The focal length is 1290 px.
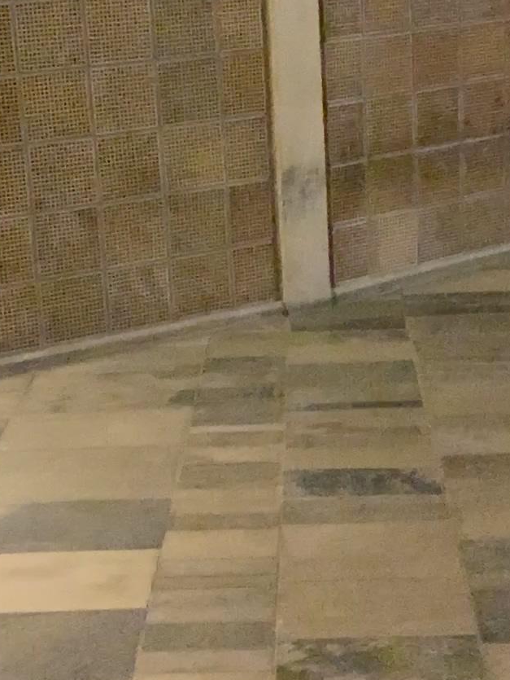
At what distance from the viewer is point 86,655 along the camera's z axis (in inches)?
118

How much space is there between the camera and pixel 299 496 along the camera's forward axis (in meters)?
3.69

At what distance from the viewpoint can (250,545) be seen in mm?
3438

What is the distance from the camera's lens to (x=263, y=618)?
311cm

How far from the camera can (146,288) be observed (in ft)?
16.2

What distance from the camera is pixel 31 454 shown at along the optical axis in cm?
404

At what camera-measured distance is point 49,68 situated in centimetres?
449

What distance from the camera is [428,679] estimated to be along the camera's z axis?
2835mm

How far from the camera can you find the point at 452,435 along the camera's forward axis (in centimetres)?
401
